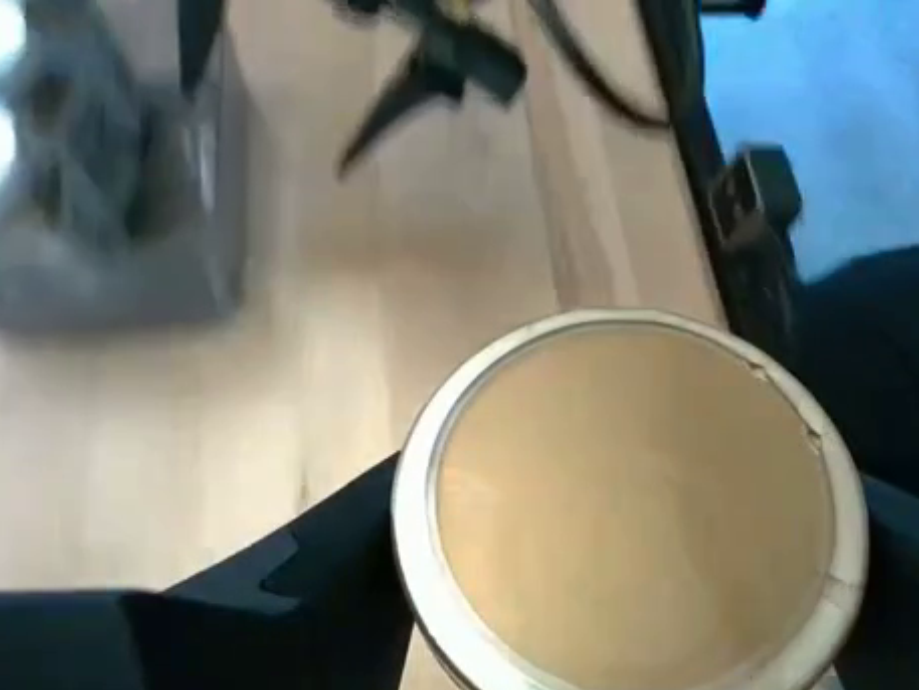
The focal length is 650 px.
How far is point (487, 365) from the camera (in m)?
0.089
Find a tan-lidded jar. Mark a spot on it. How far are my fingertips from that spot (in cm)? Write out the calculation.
Where the fingertips would meet: pixel (591, 483), depth ≈ 11.0 cm
Tan-lidded jar: pixel (630, 503), depth ≈ 8.1 cm
Forward = object depth - fingertip depth = 8.1 - 11.0 = -2.9 cm
Right of the fingertips ≈ 0.2 cm
Down from the fingertips ≈ -0.2 cm
Distance = √(forward² + right² + down²) = √((-2.9)² + 0.2² + (-0.2)²) = 2.9 cm
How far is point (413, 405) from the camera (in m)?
0.331
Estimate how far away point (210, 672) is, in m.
0.047
